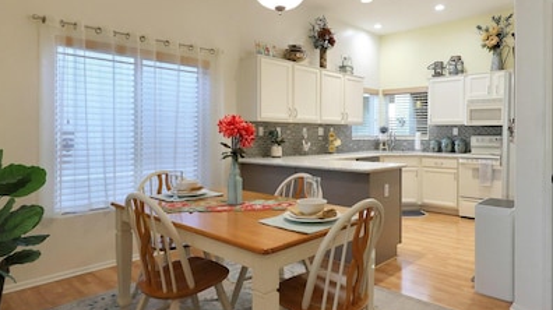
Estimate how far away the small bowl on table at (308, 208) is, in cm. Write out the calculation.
Opposite edges: (291, 207), (325, 207)
True span: about 17.4 cm
Span in pixels = 325 - 291 = 34 px
Focal length: about 370 px
Depth = focal length * true span / span in pixels = 370 * 17.4 / 34 = 189.4 cm
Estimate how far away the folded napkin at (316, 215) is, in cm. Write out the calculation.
Opposite edges: (291, 215), (337, 212)
True span: about 24.1 cm
Span in pixels = sqrt((337 - 291)^2 + (215 - 212)^2) = 46 px
Depth = focal length * true span / span in pixels = 370 * 24.1 / 46 = 193.8 cm
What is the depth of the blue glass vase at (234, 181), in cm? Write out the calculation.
Opposite edges: (234, 158), (234, 205)
True span: about 29.5 cm
Span in pixels = 205 - 158 = 47 px
Depth = focal length * true span / span in pixels = 370 * 29.5 / 47 = 232.2 cm
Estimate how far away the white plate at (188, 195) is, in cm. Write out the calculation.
Opposite edges: (161, 196), (214, 192)
True span: about 37.0 cm
Span in pixels = sqrt((214 - 161)^2 + (196 - 192)^2) = 53 px
Depth = focal length * true span / span in pixels = 370 * 37.0 / 53 = 258.3 cm
